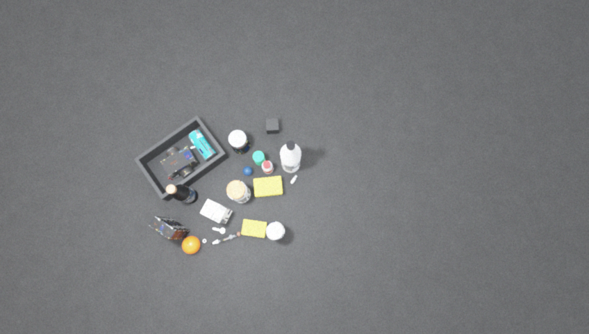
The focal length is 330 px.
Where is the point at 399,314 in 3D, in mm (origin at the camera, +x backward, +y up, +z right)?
(-1252, -565, 404)

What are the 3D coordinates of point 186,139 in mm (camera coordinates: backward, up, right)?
(-1378, 116, -457)

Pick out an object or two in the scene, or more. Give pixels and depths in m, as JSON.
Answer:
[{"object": "box", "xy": [169, 227], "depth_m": 1.141}, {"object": "bottle", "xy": [183, 193], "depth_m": 1.174}, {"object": "sponge", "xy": [268, 186], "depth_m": 1.304}, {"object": "marker", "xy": [227, 238], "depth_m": 1.284}]

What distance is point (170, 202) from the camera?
4.356 feet

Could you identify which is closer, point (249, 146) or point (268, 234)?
point (268, 234)

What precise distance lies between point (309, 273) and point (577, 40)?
160.1 centimetres

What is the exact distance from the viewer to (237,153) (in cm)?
136.5

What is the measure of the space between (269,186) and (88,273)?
0.78m

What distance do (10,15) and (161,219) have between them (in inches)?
49.17

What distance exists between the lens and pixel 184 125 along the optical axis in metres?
1.31

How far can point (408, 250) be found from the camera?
4.262ft

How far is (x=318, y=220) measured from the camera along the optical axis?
1.32 metres

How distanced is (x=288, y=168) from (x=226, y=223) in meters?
0.34

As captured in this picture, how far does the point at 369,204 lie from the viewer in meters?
1.33

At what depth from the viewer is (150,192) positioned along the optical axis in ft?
4.38

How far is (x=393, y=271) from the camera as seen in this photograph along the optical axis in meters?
1.28

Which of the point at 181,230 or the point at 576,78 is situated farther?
the point at 576,78

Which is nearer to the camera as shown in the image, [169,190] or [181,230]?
[169,190]
